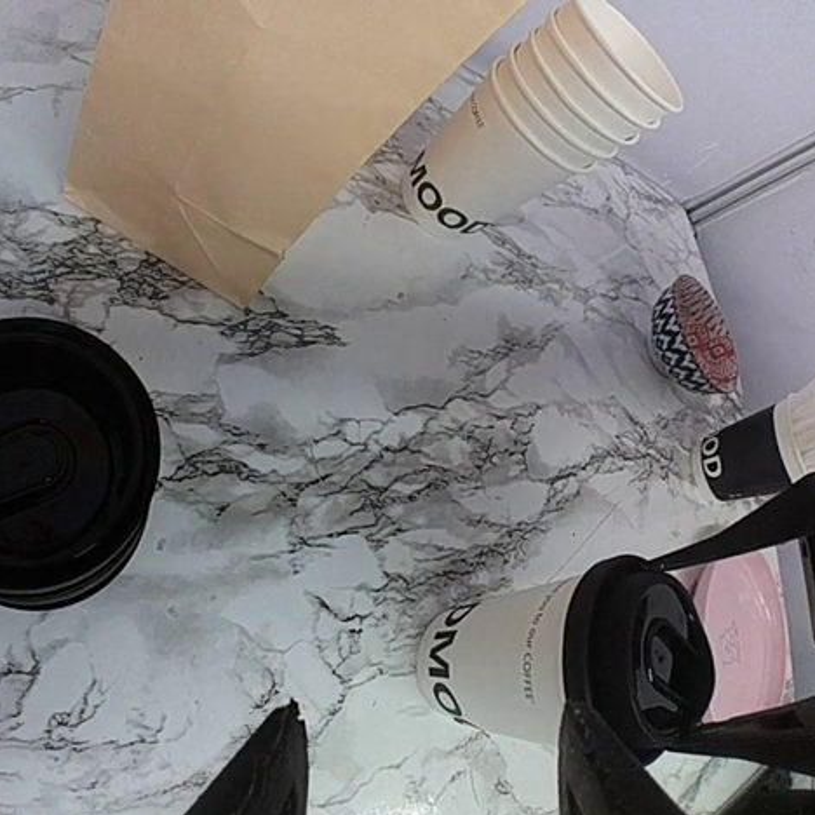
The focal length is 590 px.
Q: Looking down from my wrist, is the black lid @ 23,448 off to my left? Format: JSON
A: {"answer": true}
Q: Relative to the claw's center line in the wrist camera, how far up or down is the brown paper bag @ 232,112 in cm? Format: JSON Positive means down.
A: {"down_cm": -11.3}
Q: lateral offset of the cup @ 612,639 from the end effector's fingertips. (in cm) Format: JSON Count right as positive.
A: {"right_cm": 6.4}
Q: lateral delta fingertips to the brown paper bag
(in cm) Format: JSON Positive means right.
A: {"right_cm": -6.9}
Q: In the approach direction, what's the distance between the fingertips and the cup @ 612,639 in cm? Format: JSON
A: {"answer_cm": 8.2}
